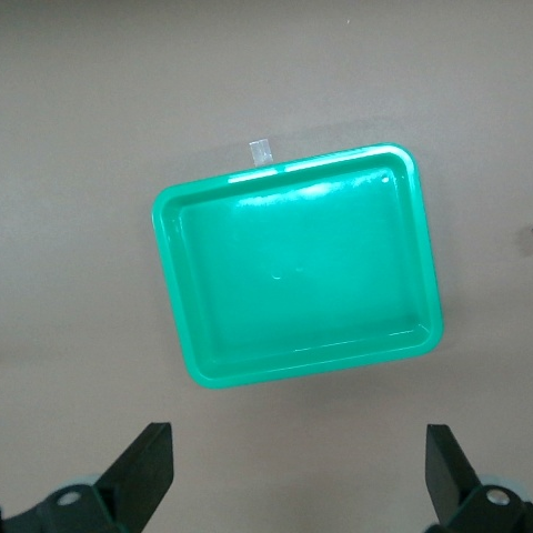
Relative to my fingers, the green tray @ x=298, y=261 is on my left.
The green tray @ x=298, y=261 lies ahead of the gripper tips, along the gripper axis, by 402 millimetres.
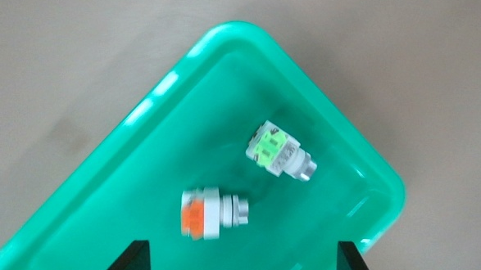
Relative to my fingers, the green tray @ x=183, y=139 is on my left.
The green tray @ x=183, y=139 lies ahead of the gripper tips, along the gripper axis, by 144 millimetres.
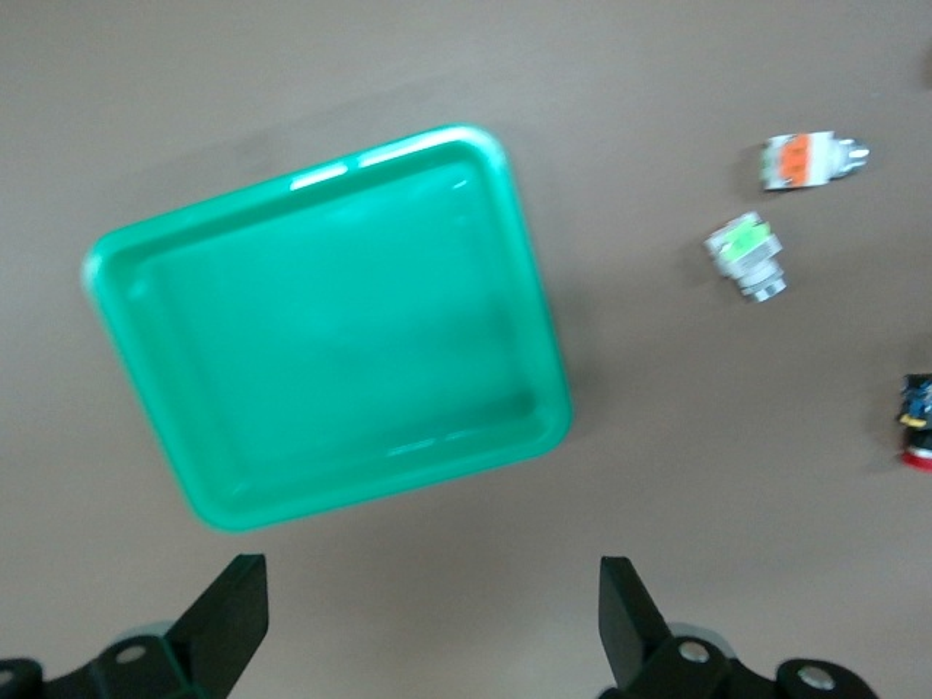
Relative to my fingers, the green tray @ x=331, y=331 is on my left.
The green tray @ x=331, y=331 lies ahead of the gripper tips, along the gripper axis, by 312 millimetres.
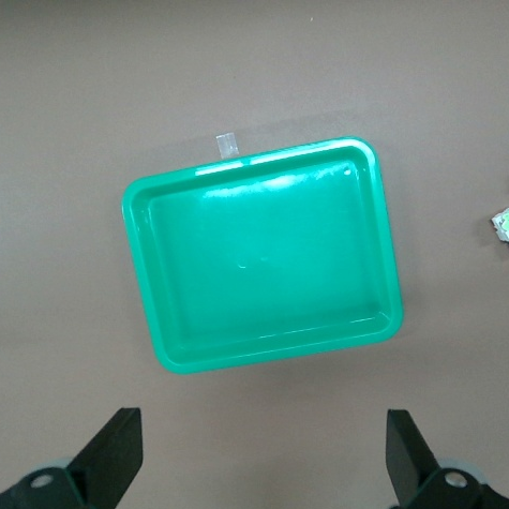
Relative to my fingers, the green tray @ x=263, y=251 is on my left.
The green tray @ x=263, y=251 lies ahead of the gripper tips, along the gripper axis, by 402 millimetres.
